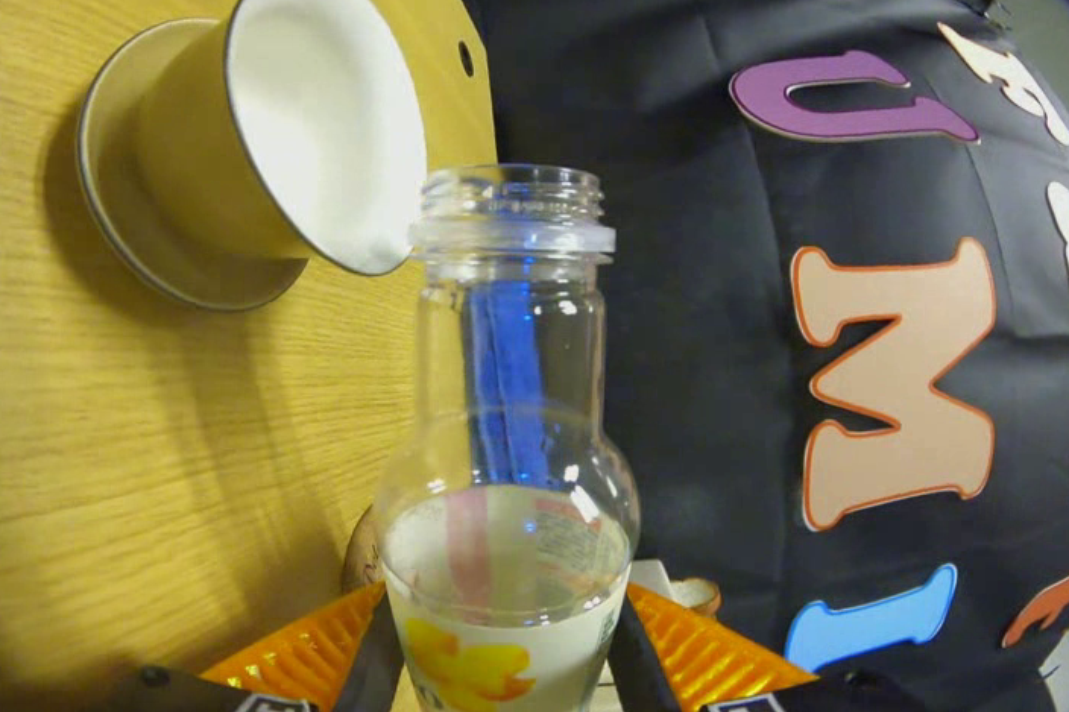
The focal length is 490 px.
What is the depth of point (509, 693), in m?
0.097
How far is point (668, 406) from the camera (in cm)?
56.0
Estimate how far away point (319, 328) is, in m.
0.200
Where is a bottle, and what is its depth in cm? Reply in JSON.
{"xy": [507, 497], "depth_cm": 9.1}
